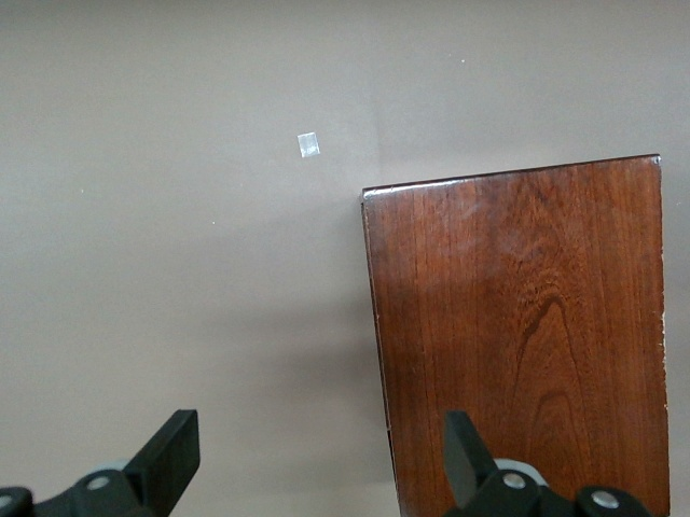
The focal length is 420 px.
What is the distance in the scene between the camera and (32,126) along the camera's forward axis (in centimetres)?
55.1

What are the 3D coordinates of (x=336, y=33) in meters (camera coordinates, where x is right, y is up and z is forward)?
(-0.015, 0.297, 0.537)

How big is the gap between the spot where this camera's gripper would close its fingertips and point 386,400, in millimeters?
236

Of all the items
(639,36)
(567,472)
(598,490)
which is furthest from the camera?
(639,36)

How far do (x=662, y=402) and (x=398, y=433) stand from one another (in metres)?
0.245

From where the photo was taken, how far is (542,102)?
547 mm

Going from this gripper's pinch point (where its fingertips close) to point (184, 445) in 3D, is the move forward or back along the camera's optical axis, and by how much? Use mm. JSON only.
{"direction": "back", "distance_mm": 25}

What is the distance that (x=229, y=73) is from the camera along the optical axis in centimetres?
54.2

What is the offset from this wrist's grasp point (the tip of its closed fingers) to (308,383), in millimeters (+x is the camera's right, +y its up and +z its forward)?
(-46, -111, 433)

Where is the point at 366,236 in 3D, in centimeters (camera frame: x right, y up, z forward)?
(1.6, 2.4, 37.0)

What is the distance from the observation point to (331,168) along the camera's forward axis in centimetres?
55.8

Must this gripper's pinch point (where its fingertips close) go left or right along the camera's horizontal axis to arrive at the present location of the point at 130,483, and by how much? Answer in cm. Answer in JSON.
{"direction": "left", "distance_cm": 4.9}

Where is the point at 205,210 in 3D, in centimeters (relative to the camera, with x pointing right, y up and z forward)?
(-19.4, 7.1, 56.6)

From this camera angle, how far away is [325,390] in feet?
1.964

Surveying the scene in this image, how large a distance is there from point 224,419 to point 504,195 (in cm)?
49.1

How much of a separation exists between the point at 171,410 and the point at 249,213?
1.015 ft

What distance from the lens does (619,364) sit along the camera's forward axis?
0.378 m

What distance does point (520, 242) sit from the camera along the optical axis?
0.363 metres

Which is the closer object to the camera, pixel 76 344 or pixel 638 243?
pixel 638 243

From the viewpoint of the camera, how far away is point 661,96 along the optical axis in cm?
54.5

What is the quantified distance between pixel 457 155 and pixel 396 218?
0.245 m

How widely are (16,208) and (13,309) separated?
0.470 feet

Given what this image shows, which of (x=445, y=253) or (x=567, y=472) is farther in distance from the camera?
(x=567, y=472)

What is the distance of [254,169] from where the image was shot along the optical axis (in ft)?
1.832

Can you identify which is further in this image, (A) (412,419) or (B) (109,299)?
(B) (109,299)

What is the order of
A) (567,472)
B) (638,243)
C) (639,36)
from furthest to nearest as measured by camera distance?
(639,36)
(567,472)
(638,243)

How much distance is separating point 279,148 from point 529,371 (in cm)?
40.0
